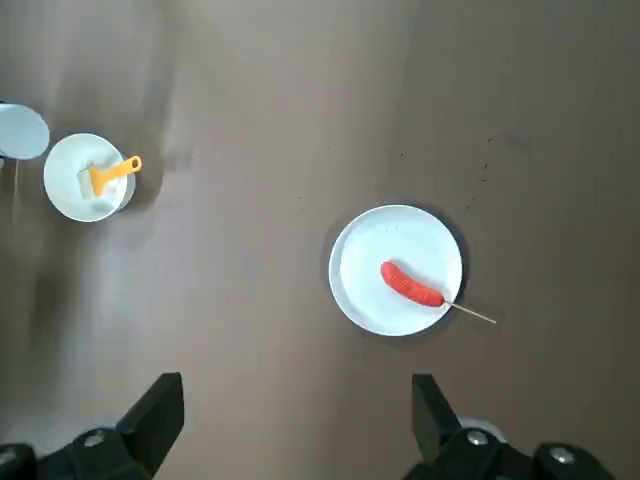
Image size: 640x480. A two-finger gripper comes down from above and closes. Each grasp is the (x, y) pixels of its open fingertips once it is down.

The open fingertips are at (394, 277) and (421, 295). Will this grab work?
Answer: No

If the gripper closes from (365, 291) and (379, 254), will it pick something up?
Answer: No

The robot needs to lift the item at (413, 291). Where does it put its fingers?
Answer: [[398, 300], [416, 272]]

